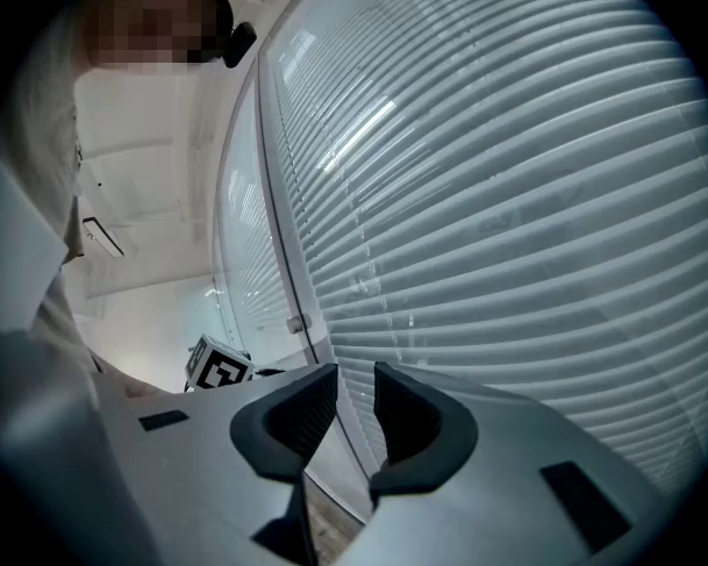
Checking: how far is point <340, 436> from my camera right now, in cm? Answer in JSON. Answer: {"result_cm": 30.9}
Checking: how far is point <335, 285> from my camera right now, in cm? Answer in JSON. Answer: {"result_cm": 24.8}
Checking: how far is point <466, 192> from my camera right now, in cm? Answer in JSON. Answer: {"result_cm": 11.2}
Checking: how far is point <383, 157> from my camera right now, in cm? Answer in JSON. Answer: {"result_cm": 15.5}
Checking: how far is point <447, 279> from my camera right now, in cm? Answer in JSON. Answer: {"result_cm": 13.8}
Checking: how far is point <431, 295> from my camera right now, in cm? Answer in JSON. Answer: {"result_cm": 15.1}
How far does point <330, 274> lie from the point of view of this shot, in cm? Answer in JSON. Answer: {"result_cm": 25.1}
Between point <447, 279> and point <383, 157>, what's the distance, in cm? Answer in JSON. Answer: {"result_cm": 13.7}
